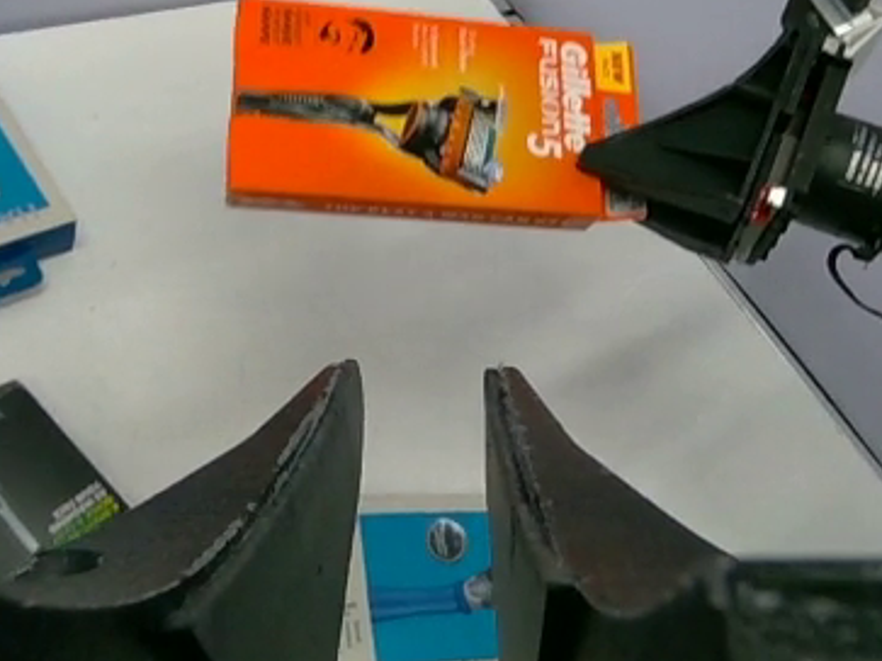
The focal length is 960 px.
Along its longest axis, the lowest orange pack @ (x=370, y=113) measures 18.4 cm.
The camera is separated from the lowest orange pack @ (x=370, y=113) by 44.3 cm.
